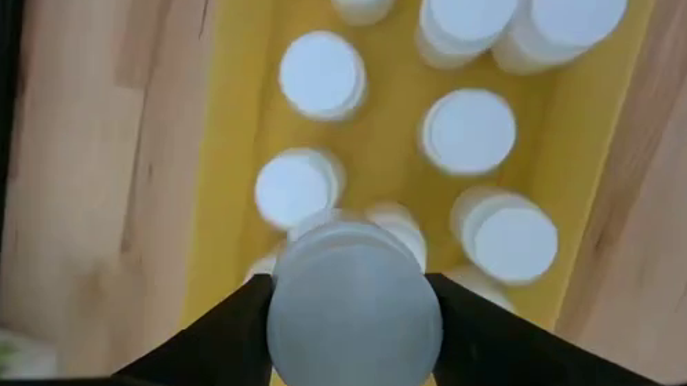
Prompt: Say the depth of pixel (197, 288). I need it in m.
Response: About 0.24 m

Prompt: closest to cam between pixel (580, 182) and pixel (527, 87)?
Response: Pixel (580, 182)

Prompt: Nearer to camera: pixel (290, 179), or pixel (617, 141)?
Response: Pixel (290, 179)

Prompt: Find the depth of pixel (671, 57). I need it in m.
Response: About 0.26 m

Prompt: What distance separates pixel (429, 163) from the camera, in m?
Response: About 0.27 m

